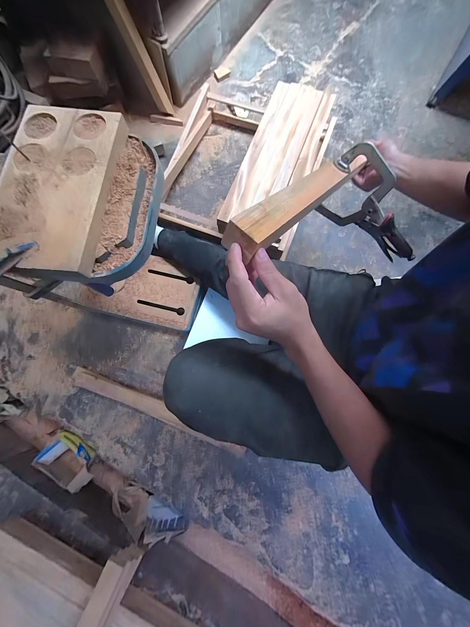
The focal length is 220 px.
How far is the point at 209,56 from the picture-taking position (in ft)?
3.34

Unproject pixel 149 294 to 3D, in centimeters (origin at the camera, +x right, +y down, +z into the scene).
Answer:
(-29.1, -6.5, 75.1)

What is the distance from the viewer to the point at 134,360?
755 millimetres

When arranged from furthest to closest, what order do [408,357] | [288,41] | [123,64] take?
[288,41] → [123,64] → [408,357]

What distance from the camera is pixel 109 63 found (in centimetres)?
84.1

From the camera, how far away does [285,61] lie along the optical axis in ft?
3.69

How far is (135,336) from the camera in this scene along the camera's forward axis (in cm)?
77.2

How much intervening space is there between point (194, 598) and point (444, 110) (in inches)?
83.63

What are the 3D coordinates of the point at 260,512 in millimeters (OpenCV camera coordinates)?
(76, 592, 656)

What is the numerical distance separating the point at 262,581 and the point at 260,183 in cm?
135.8

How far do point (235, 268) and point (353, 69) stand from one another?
1599mm

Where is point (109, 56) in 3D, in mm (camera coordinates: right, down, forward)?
(-470, -960, 825)

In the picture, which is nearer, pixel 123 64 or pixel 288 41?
pixel 123 64

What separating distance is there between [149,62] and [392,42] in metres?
1.31

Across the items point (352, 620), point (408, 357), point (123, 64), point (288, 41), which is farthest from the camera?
point (288, 41)

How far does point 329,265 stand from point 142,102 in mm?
1135

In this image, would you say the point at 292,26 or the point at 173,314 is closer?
the point at 173,314

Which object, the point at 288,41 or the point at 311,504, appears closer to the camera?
the point at 311,504

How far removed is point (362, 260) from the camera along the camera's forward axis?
0.84 metres

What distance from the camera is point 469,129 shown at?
3.306 ft

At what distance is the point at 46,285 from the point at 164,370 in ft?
1.53

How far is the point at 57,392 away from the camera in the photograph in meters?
0.74

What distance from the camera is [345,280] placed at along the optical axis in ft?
1.73
